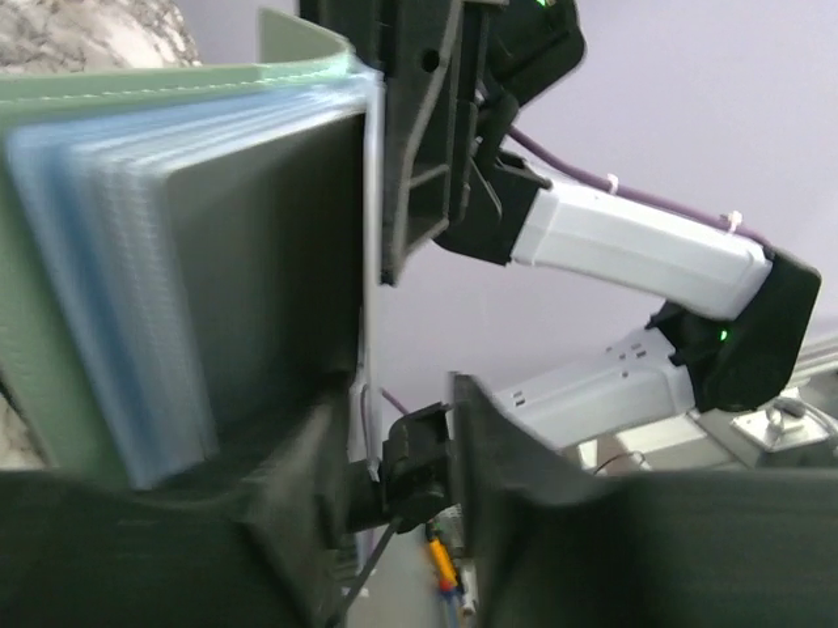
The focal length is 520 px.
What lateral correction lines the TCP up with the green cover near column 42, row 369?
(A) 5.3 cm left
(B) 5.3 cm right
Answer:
A
